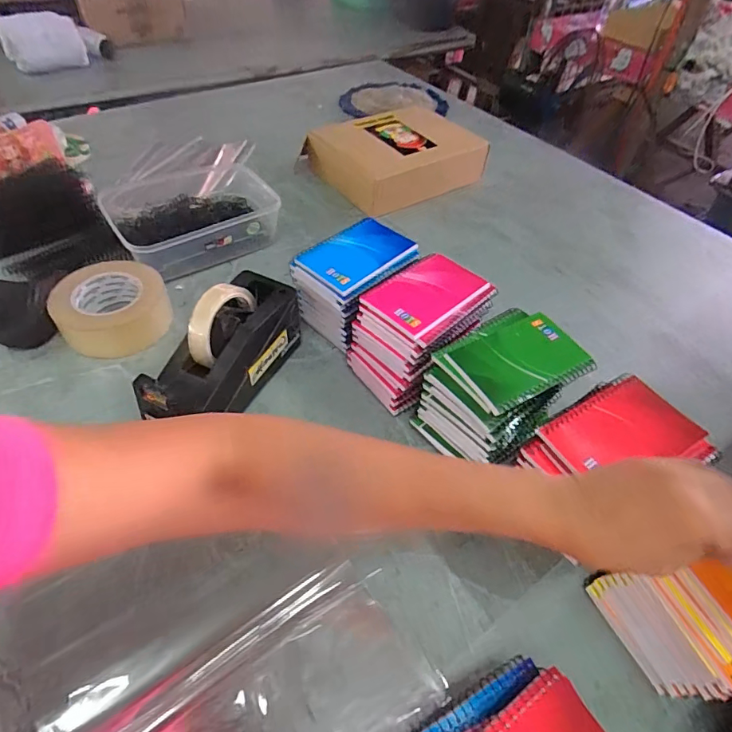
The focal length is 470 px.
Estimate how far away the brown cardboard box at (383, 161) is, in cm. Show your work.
Endpoints: (320, 178), (486, 140)
True span ≈ 31.7 cm
Apparent span = √((486 − 320)² + (178 − 140)²) = 170 px
Distance from the camera = focal length × true span ÷ apparent span = 470 × 31.7 ÷ 170 = 87.6 cm
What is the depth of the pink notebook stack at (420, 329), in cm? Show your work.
Endpoints: (458, 263), (362, 383)
True span ≈ 17.8 cm
Apparent span = √((458 − 362)² + (383 − 263)²) = 154 px
Distance from the camera = focal length × true span ÷ apparent span = 470 × 17.8 ÷ 154 = 54.3 cm
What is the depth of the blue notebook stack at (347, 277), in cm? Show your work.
Endpoints: (382, 223), (305, 323)
True span ≈ 15.8 cm
Apparent span = √((382 − 305)² + (323 − 223)²) = 126 px
Distance from the camera = focal length × true span ÷ apparent span = 470 × 15.8 ÷ 126 = 58.9 cm
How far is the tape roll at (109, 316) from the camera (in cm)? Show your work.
Endpoints: (47, 309), (172, 309)
True span ≈ 16.0 cm
Apparent span = 172 − 47 = 125 px
Distance from the camera = focal length × true span ÷ apparent span = 470 × 16.0 ÷ 125 = 60.2 cm
